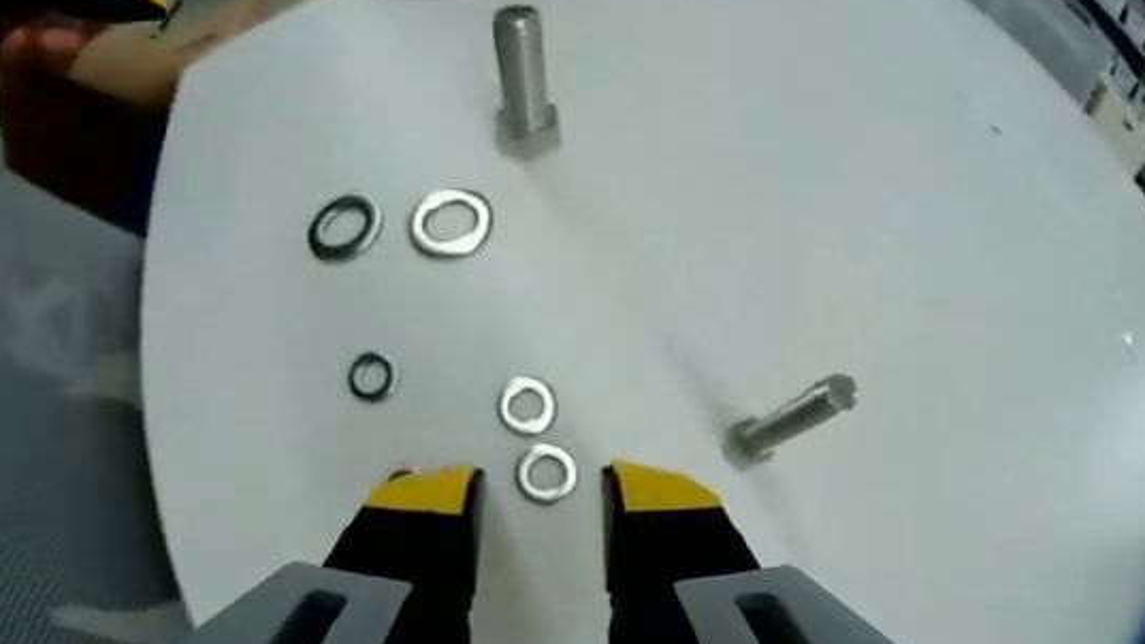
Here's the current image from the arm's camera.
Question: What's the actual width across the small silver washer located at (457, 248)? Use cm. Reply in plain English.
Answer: I'd say 3.5 centimeters.

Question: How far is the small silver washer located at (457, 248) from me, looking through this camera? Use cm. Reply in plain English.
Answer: About 17.7 centimeters from the camera.

